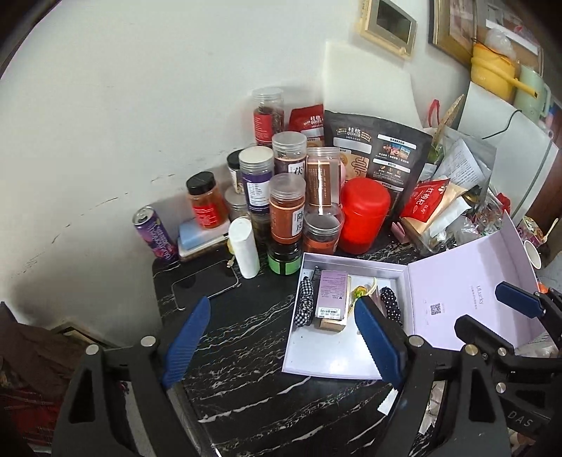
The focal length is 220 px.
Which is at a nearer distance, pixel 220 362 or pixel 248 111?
pixel 220 362

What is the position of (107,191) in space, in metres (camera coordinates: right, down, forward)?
(-0.341, -0.092, 0.317)

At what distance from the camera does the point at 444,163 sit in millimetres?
472

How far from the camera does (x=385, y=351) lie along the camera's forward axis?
72 mm

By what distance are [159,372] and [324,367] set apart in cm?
33.7

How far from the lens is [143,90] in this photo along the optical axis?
0.792 ft

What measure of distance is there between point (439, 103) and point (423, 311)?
0.855 m

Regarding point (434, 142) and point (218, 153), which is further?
point (434, 142)

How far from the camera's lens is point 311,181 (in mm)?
353

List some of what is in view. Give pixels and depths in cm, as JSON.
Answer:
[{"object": "black marble table", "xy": [246, 352], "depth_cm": 34.5}]

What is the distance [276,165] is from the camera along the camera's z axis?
0.347 metres

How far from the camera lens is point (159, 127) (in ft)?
0.994

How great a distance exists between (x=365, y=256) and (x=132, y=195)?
52.1 cm

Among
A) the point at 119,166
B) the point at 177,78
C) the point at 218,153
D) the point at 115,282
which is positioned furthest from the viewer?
the point at 115,282

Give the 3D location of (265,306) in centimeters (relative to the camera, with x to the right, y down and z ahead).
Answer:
(-2.9, 13.3, 40.2)

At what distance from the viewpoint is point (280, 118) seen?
356 mm

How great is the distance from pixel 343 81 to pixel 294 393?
0.628m

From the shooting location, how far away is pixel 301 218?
1.197 ft
